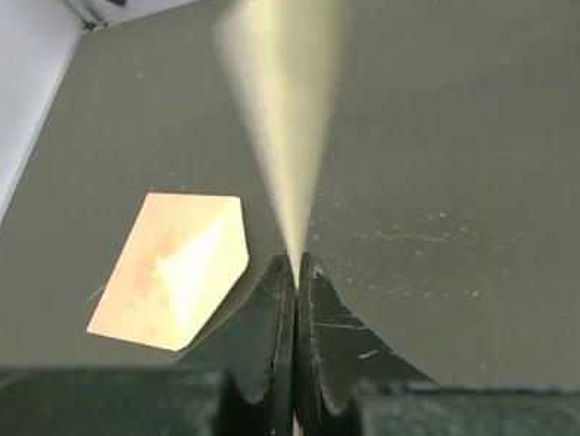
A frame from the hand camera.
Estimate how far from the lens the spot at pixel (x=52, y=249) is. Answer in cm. Approx. 65.9 cm.
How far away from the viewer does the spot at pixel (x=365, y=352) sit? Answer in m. Approx. 0.084 m.
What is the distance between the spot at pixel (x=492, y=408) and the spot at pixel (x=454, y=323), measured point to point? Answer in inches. Approx. 16.5 in.
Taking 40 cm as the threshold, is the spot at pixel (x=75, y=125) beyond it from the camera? Yes.
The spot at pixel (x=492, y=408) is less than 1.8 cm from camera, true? No.
